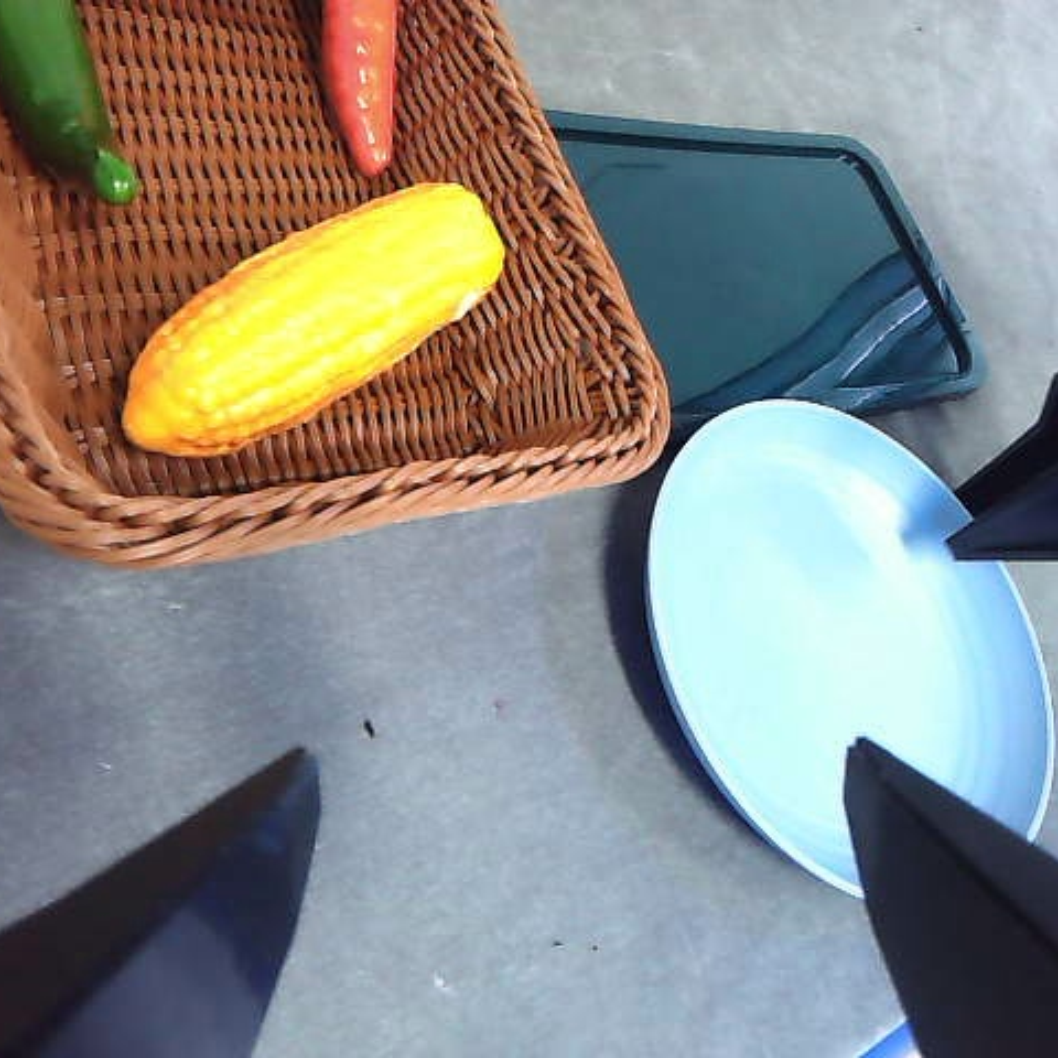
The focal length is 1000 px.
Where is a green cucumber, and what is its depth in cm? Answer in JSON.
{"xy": [54, 89], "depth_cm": 28.7}
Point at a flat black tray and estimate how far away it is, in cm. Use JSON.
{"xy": [746, 245], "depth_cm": 48.6}
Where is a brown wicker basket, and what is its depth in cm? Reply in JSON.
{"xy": [369, 497], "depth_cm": 25.4}
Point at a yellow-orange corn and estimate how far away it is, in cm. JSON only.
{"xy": [314, 318], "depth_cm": 27.9}
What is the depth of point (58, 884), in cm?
24.0
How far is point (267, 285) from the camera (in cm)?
27.9
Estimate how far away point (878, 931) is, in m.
0.111
